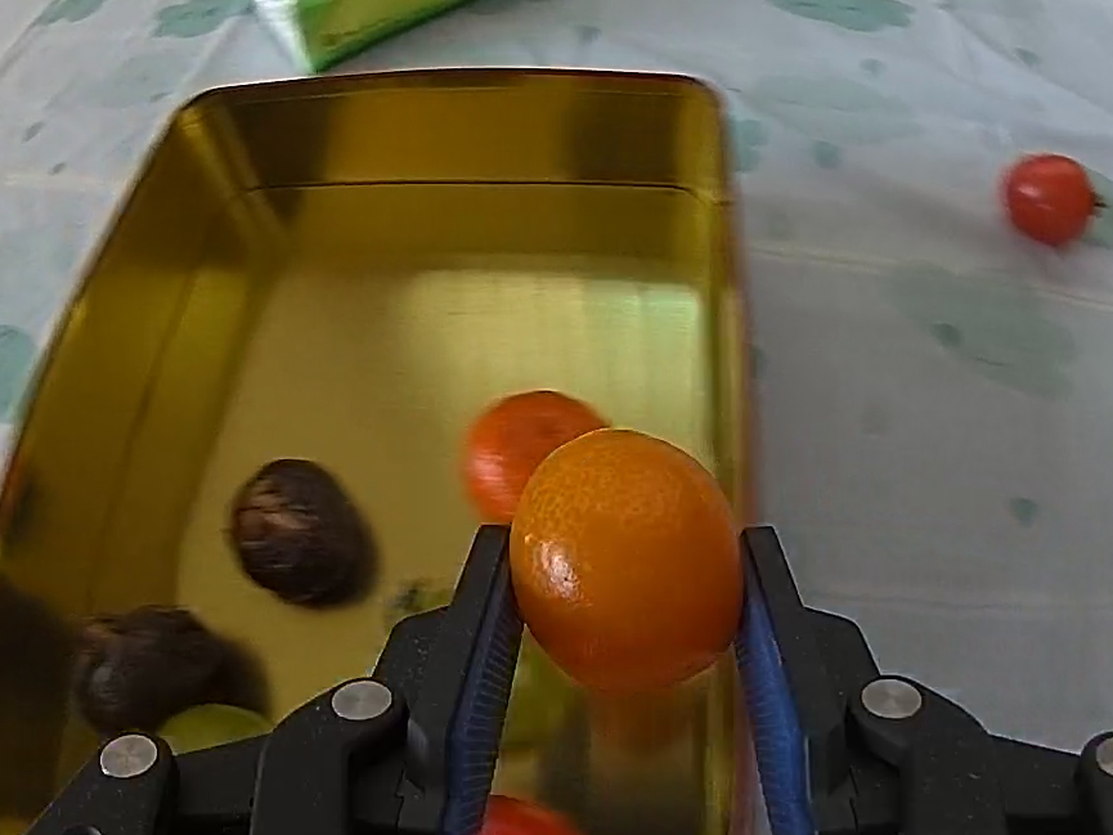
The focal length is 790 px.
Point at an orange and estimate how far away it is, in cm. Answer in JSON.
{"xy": [622, 532], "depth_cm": 10.4}
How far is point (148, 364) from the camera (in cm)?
21.6
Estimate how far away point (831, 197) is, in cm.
26.2
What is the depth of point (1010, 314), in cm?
23.6
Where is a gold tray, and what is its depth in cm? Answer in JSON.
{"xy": [328, 265], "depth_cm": 24.4}
